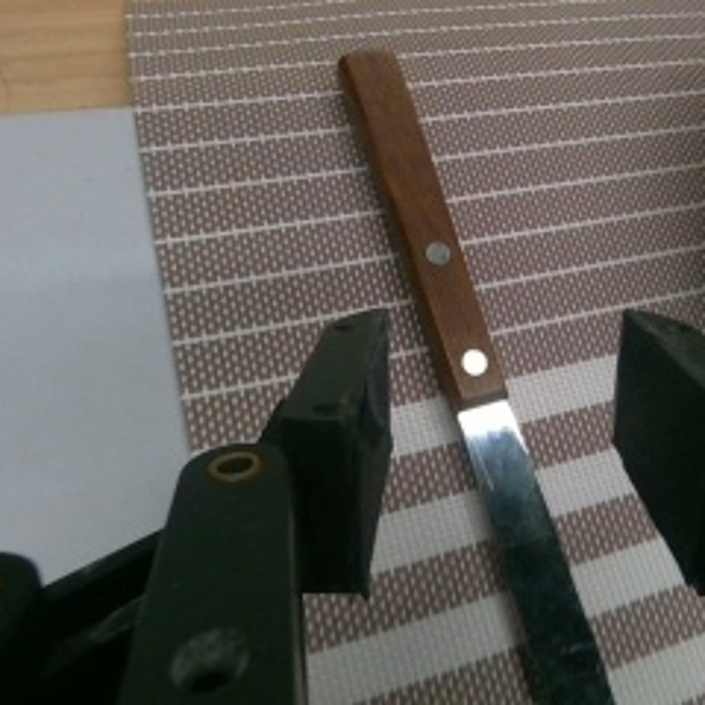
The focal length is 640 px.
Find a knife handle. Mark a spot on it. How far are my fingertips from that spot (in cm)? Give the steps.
Where the fingertips would meet: at (497, 364), depth ~ 11.2 cm
Knife handle: at (377, 95), depth ~ 16.5 cm
Ahead = object depth - fingertip depth = 16.5 - 11.2 = 5.3 cm
Right of the fingertips ~ -2.6 cm
Down from the fingertips ~ -6.9 cm
Distance = sqrt(ahead**2 + right**2 + down**2) = sqrt(5.3**2 + (-2.6)**2 + (-6.9)**2) = 9.1 cm
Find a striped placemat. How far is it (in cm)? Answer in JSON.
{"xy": [580, 92], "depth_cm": 19.2}
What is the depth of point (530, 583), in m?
0.137
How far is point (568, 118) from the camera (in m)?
0.188
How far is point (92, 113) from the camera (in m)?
0.159
